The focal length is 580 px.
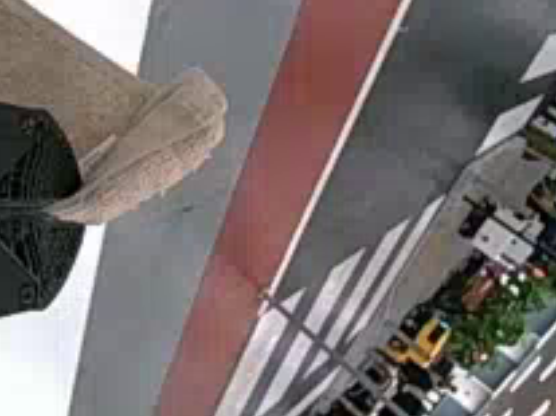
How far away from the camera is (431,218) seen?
6.673 metres

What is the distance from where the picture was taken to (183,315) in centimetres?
313.1

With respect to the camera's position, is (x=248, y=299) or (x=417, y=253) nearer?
(x=248, y=299)

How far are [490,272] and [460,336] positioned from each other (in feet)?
5.154

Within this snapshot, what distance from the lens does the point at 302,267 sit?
418.6 centimetres

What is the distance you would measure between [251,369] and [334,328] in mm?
1713

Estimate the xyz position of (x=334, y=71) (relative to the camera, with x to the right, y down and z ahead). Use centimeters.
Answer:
(26.8, -65.2, 277.1)

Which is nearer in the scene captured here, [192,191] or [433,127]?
[192,191]

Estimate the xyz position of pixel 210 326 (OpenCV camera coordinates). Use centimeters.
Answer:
(-40.4, 71.3, 351.0)

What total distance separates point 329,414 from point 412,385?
1.868 m

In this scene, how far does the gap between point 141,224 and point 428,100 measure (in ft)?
8.393

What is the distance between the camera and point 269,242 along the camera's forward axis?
346.2 centimetres

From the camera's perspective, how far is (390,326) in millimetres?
9243

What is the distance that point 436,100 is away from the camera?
4.267 meters

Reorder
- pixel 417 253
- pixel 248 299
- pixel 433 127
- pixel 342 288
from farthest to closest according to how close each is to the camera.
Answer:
pixel 417 253
pixel 342 288
pixel 433 127
pixel 248 299

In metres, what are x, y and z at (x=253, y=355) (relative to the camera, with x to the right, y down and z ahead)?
(-0.190, 1.168, 4.596)

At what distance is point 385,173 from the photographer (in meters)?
4.381

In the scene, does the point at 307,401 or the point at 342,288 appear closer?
the point at 342,288

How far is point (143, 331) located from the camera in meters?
2.879

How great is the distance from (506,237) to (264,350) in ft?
14.848

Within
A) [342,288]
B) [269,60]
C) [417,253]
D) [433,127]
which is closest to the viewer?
[269,60]

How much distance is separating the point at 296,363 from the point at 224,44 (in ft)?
14.839

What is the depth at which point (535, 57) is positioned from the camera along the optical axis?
5.984 m
